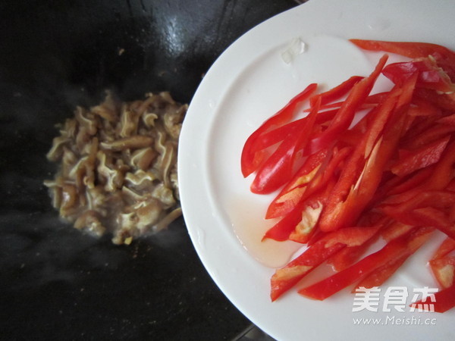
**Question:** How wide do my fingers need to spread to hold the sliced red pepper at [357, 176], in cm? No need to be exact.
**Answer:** 2 centimetres

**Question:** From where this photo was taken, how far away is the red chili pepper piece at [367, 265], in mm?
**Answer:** 318 millimetres

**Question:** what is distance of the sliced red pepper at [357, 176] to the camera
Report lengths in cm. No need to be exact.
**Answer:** 31 centimetres

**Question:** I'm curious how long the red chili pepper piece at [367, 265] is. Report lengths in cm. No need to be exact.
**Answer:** 8 centimetres

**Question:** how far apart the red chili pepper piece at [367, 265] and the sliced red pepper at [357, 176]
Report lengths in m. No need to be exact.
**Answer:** 0.05 metres

